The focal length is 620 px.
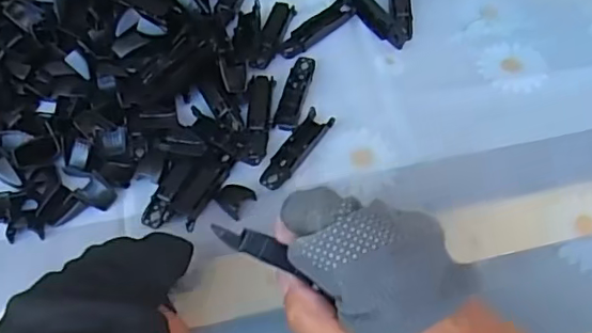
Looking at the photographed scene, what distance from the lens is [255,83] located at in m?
0.417

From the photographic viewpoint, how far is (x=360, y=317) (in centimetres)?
25.8

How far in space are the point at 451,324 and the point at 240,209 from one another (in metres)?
0.153

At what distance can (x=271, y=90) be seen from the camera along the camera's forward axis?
16.48 inches

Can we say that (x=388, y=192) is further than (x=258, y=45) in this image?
No

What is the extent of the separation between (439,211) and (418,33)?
5.89 inches

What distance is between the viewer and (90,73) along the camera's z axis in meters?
0.418

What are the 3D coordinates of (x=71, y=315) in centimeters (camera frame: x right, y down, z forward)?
(-9.6, 6.4, 26.4)

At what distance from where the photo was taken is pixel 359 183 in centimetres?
38.5

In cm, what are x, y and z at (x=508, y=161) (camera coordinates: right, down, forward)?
(13.6, -0.3, 39.6)

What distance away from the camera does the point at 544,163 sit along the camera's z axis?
39.3 centimetres

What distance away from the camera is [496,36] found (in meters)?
0.457

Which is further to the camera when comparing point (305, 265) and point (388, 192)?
point (388, 192)

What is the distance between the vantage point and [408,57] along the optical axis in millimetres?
445

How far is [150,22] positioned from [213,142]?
0.102 m

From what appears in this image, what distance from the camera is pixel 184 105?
41.6cm

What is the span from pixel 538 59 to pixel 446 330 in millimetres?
258

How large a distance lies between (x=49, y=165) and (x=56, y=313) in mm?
146

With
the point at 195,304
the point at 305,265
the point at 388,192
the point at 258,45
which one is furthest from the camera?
the point at 258,45

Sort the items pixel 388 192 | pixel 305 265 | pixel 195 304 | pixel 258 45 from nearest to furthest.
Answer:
pixel 305 265, pixel 195 304, pixel 388 192, pixel 258 45

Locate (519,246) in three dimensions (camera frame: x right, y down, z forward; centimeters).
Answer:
(13.1, 4.7, 36.3)

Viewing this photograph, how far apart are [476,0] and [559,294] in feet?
0.767

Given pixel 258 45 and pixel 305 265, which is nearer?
pixel 305 265
